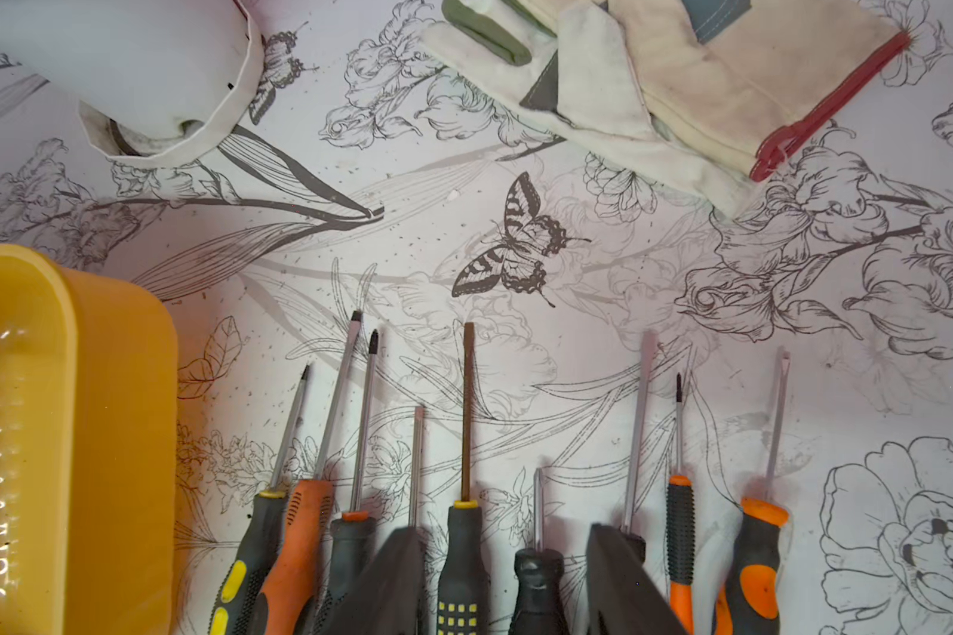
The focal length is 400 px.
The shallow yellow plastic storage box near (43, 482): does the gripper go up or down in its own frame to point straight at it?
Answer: down
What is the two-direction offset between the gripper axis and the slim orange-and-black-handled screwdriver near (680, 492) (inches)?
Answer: 3.5 right, 3.0 down
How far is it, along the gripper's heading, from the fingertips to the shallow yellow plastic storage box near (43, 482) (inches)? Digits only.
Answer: 5.1
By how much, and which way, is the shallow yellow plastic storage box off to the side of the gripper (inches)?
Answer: 12.0 left
